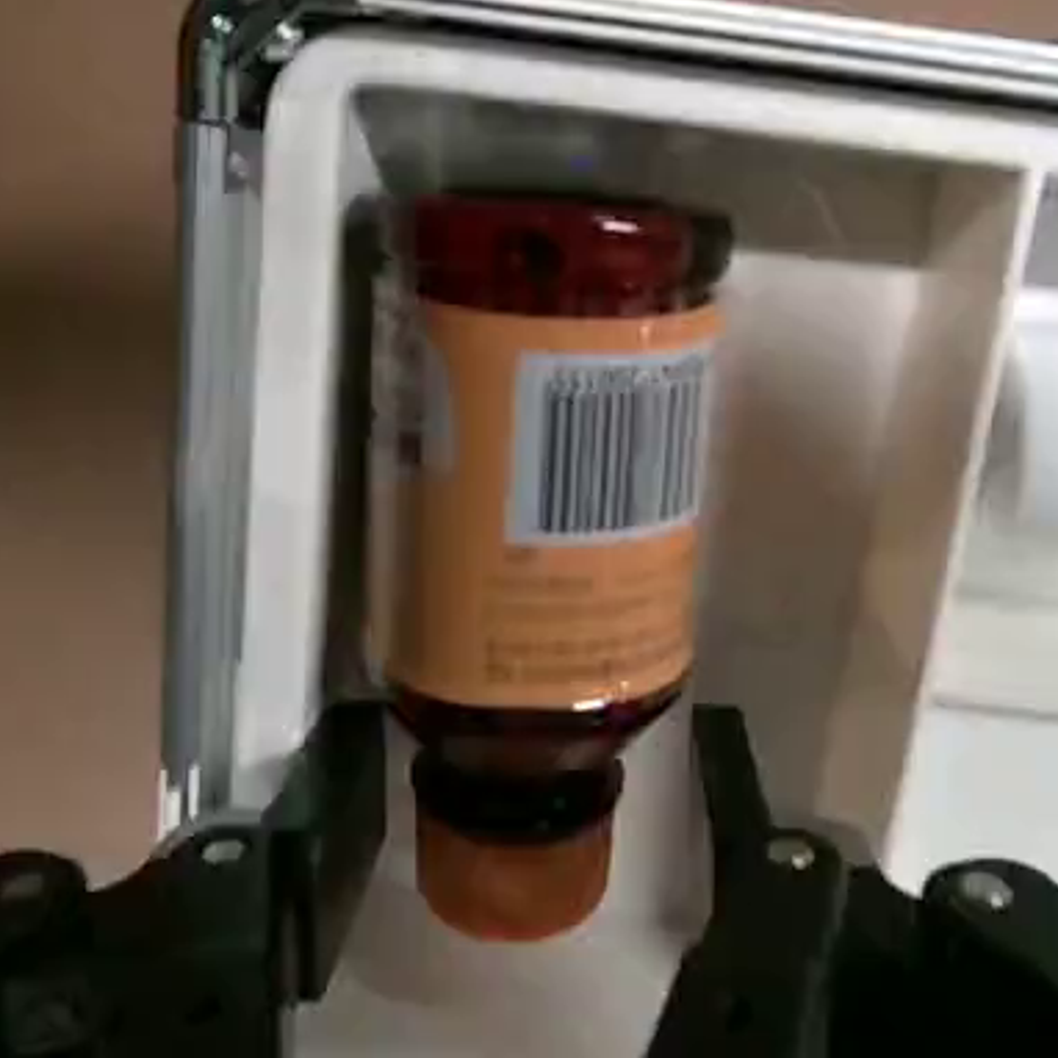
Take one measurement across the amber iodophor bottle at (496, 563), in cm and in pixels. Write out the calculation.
True span ≈ 3.7 cm
Opposite edges: (371, 551), (691, 582)
Span in the image = √((691 − 371)² + (582 − 551)²) = 321 px
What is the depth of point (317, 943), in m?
0.116
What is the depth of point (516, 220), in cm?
10.9
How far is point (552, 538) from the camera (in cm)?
11.7
